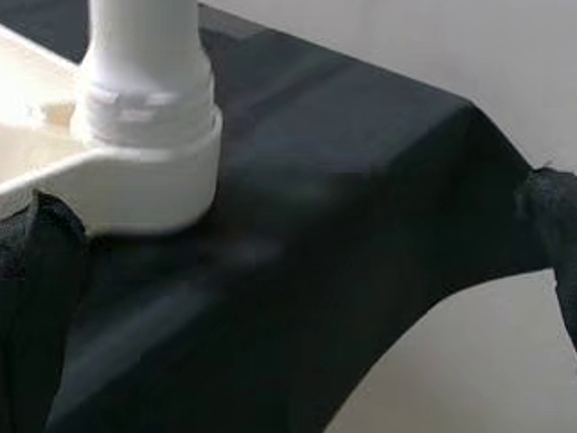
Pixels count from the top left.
| the socket seen at (155, 187) camera range | 273 mm |
| camera-to-spot at (398, 54) distance | 469 mm |
| the spot at (20, 239) observed depth | 84 mm |
| lens-to-spot at (218, 266) distance | 269 mm |
